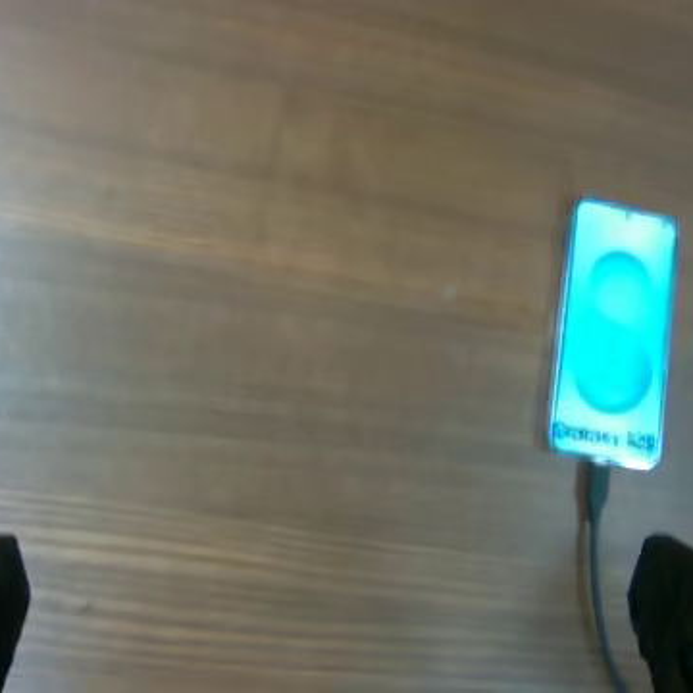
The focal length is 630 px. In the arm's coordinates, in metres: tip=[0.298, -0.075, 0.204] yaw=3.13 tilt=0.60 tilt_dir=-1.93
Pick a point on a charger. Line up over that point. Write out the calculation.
Charger: at (593, 566)
Going straight down, the gripper lands at: (231, 460)
Gap right in the image ≈ 0.203 m
Gap up in the image ≈ -0.061 m
Image right, in the arm's axes = (cos(yaw), sin(yaw)) = (cos(3.13), sin(3.13)) = (-1.000, 0.012)
Image up, in the arm's axes = (-sin(yaw), cos(yaw)) = (-0.012, -1.000)
Move = gap right × image right + gap up × image up = 0.203 × (-1.000, 0.012) + (-0.061) × (-0.012, -1.000) = (-0.202, 0.063) m
Target = tip + move = (0.298, -0.075) + (-0.202, 0.063) = (0.096, -0.012) m
Length of the move = √((-0.202)² + 0.063²) = 0.212 m
Lined up before the move (within 0.02 m)? 0.212 ≥ 0.02, so no
